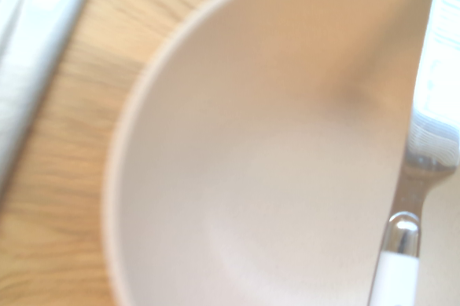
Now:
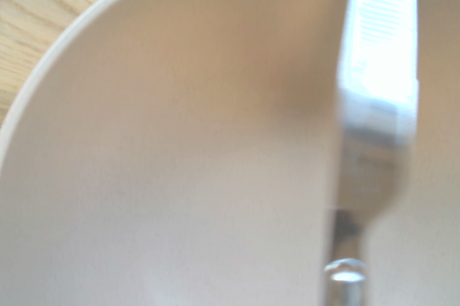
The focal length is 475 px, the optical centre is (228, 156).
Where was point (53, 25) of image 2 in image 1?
out of view
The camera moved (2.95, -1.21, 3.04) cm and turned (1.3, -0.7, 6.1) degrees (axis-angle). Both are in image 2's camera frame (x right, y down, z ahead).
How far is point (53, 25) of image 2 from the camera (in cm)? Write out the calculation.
Same point in image 1: out of view, so can't triangulate
Estimated depth ~ 20.6 cm
